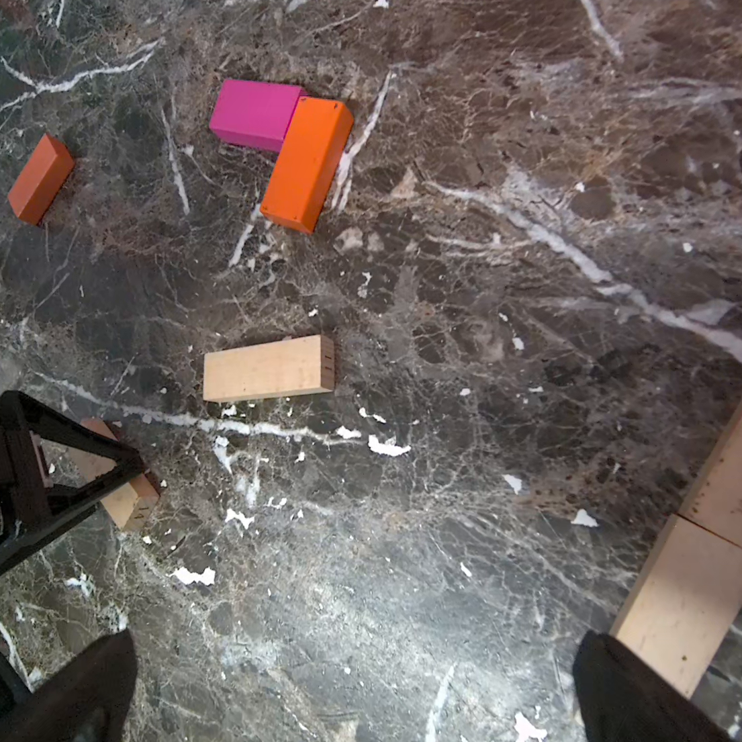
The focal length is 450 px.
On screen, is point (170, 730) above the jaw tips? No.
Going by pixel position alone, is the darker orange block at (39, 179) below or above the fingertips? The darker orange block at (39, 179) appears above the fingertips in the picture.
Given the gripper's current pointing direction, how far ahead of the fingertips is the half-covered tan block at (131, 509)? About 0.147 metres, forward only.
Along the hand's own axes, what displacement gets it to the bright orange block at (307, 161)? You'd move 0.024 metres left, 0.086 metres up and 0.198 metres forward.
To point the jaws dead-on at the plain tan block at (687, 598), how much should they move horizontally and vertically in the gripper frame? The alignment correction needed for the plain tan block at (687, 598) in the gripper frame is 0.109 metres right and 0.032 metres down.
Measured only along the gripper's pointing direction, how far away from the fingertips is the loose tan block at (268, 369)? That'd be 0.151 metres.
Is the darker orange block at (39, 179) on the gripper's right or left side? Left, judging by the image.
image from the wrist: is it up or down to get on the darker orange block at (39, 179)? The answer is up.
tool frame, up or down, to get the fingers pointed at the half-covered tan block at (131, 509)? In the gripper's frame, pointing straight at the half-covered tan block at (131, 509) requires the gripper to move down.
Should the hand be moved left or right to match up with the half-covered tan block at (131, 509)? Left!
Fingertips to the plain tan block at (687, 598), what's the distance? Around 0.121 metres, I'd say.
